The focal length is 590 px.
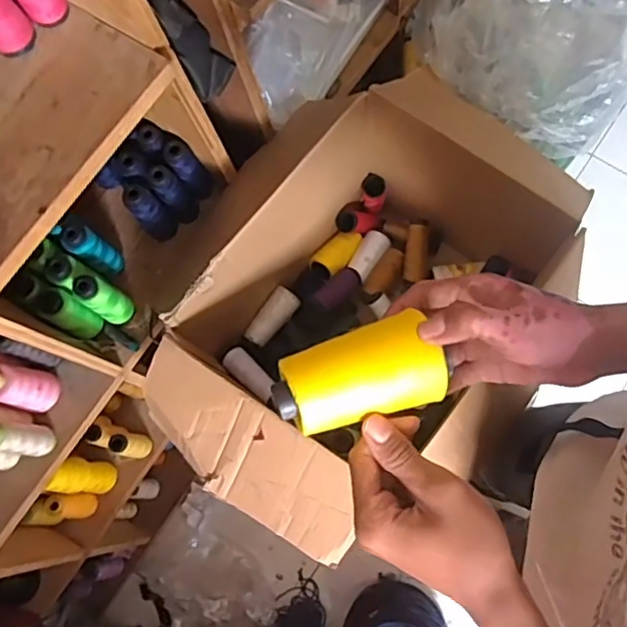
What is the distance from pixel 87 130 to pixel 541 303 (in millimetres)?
507

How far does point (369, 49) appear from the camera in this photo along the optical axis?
102.8 centimetres

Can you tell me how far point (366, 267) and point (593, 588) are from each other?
2.385 ft

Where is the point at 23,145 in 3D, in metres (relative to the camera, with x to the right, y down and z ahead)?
(-0.290, -0.169, 0.650)

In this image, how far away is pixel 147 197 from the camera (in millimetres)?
865

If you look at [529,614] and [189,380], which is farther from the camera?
[189,380]

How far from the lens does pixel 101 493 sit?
1.134 metres

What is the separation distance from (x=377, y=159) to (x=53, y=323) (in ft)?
1.797

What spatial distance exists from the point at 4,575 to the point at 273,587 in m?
0.623

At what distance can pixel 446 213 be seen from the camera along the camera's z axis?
1.009 m

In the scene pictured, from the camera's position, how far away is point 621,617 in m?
0.321

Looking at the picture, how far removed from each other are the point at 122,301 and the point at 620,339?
2.312 feet

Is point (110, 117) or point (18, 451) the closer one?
point (110, 117)

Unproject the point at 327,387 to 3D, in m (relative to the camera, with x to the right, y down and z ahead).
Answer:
(0.010, 0.045, 0.351)

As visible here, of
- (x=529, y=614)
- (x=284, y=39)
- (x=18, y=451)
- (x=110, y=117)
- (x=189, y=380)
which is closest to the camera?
(x=529, y=614)

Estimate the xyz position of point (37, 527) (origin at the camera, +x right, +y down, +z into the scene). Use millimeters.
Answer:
(-478, 381, 1091)

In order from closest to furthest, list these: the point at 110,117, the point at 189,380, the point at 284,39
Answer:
the point at 110,117 → the point at 189,380 → the point at 284,39

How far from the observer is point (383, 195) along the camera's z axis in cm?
105.1

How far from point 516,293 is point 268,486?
50.0 cm

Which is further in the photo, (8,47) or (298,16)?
(298,16)

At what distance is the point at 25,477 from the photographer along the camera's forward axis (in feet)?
2.932

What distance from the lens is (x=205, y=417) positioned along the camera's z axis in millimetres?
772

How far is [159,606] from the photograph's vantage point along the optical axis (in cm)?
138.2
